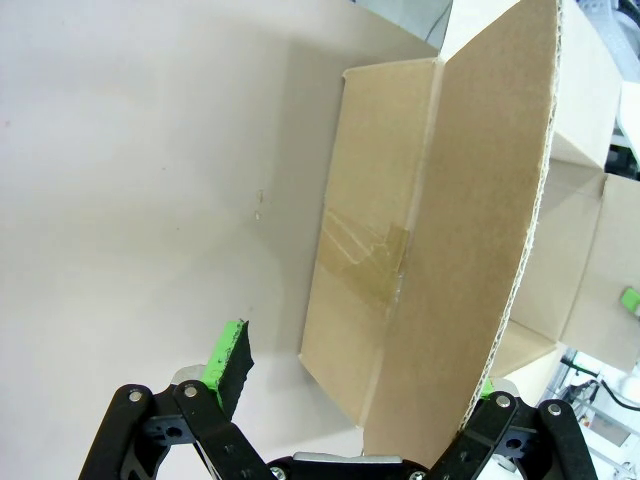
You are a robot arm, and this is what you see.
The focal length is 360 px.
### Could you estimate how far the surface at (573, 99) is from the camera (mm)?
256 mm.

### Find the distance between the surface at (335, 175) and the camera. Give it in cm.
27 cm.

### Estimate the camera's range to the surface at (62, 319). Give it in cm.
21 cm.

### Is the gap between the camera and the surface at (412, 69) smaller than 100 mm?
No.

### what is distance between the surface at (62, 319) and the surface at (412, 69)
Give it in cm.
29 cm.

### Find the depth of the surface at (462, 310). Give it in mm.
120 mm.

